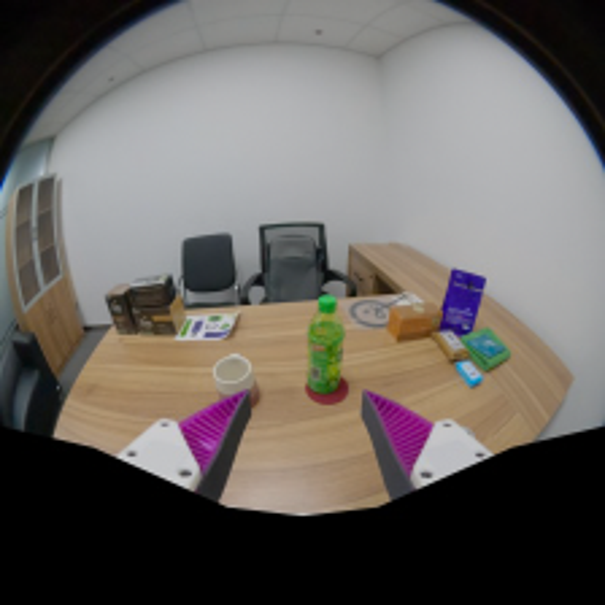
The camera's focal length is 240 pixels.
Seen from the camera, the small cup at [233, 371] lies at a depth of 44cm.
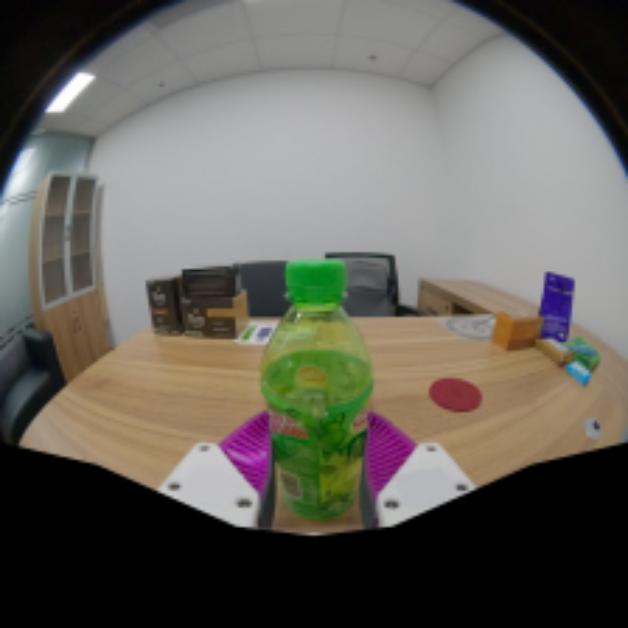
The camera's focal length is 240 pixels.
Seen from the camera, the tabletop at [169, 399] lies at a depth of 30cm.
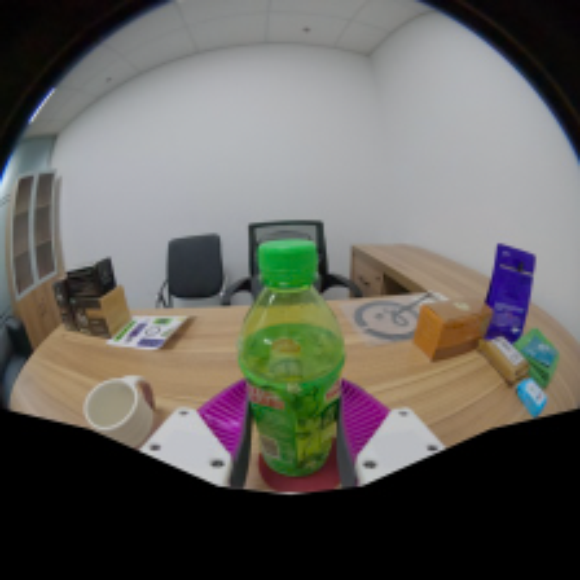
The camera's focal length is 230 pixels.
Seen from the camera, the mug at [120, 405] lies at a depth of 16cm.
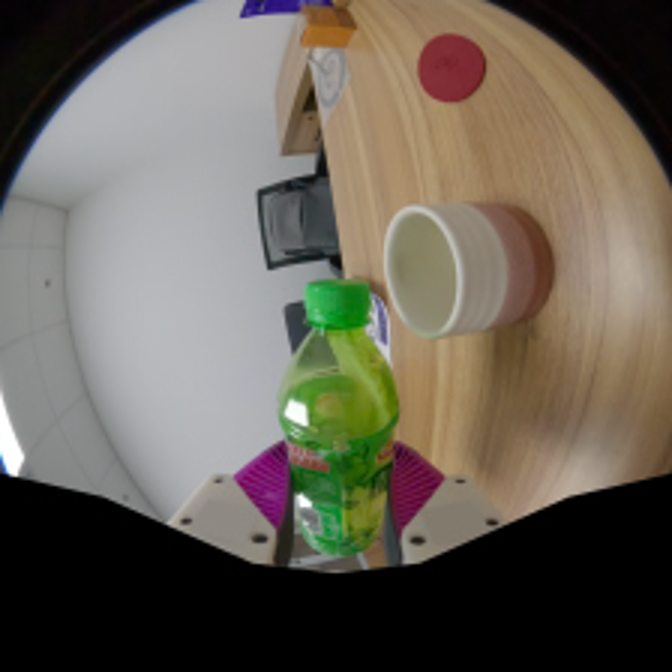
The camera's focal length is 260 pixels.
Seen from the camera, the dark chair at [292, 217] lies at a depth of 101cm.
